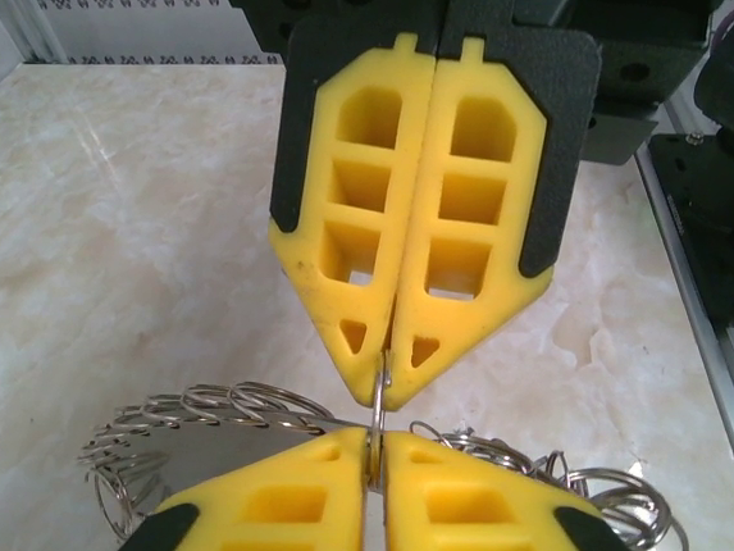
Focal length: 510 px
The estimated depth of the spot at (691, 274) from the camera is 34.4 centimeters.
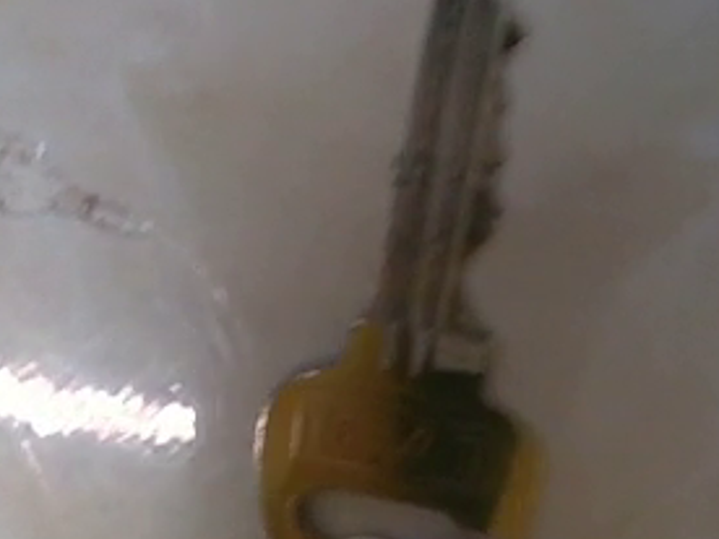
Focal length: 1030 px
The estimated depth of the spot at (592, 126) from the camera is 8.0 centimeters.
